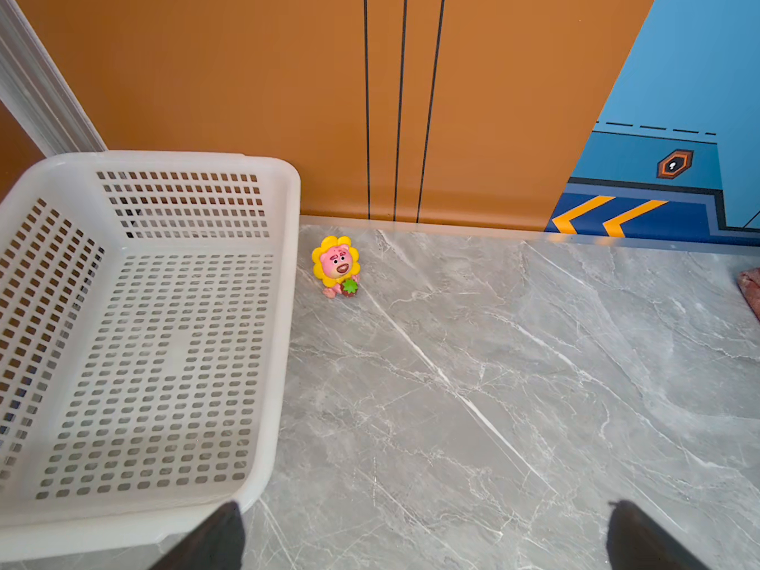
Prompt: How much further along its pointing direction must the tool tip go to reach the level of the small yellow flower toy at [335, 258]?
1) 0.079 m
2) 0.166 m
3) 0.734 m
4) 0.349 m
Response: 4

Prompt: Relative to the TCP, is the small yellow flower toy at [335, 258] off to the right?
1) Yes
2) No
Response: 2

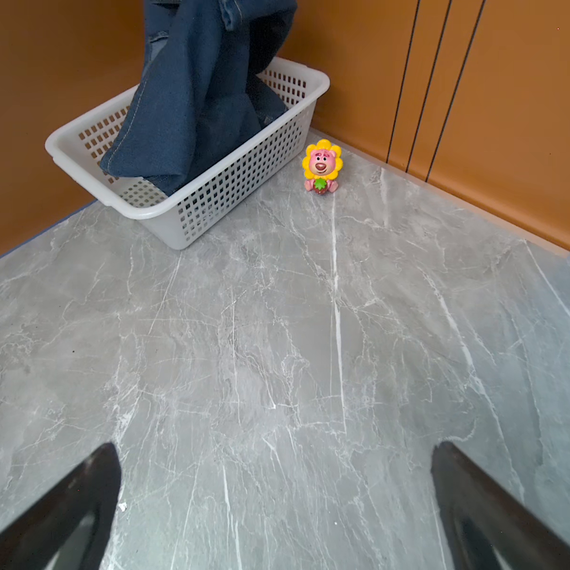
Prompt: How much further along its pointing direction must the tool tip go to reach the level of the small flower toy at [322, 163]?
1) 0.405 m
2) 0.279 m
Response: 1

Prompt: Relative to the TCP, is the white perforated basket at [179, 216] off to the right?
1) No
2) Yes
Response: 1

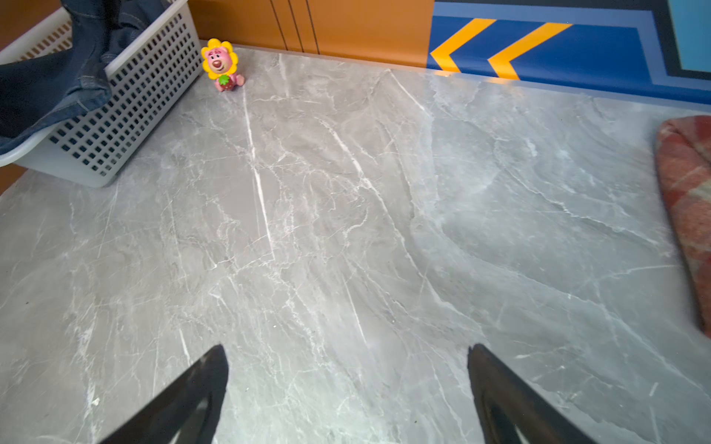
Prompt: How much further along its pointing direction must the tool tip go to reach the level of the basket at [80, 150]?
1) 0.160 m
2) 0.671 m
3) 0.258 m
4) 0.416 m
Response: 3

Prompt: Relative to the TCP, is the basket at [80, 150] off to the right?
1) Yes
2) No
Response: 2

